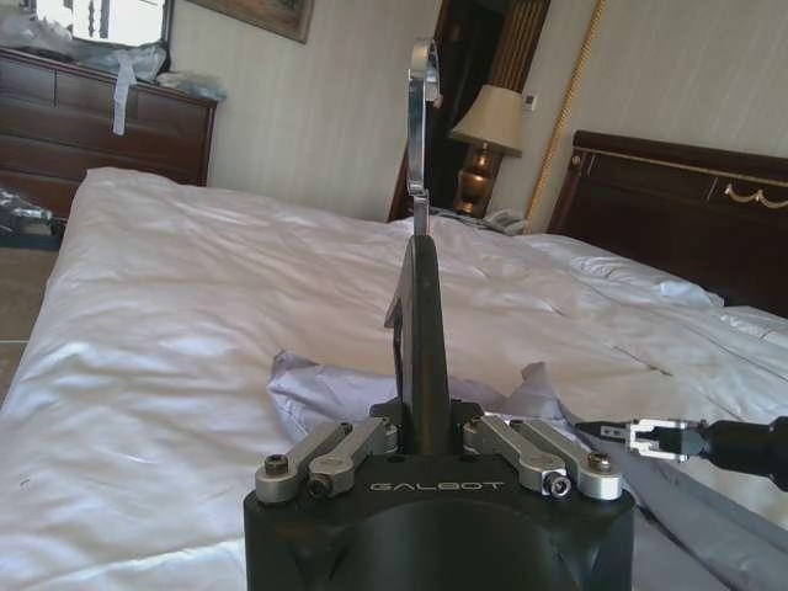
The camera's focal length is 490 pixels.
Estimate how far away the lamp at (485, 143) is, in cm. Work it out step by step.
Actual size ~ 68.7 cm
Endpoints: (485, 85), (485, 206)
Size in the image = 206 - 85 = 121 px
Distance from the camera = focal length * actual size / size in the image = 490 * 68.7 / 121 = 278.2 cm
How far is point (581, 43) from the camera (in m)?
2.570
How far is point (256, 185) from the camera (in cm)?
358.9
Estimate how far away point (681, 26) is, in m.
2.129
